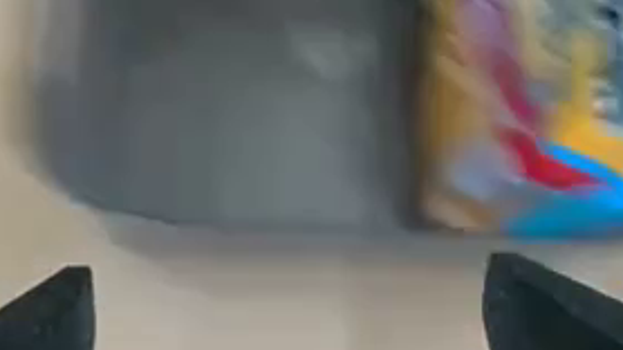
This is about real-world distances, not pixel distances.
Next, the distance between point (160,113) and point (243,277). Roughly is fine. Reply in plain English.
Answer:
6 centimetres
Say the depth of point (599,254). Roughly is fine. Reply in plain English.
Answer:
Point (599,254) sits about 27 centimetres away.
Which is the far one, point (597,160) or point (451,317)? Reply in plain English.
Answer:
Point (451,317) is the farther one.
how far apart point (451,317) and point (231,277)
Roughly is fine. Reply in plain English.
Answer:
That's roughly 7 centimetres.
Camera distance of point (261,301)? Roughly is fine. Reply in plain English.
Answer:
Around 24 centimetres.
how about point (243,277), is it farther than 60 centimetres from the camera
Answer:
Nope.
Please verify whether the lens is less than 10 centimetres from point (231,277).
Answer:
Nope.
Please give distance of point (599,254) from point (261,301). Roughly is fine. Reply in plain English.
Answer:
Straight line: 12 centimetres.
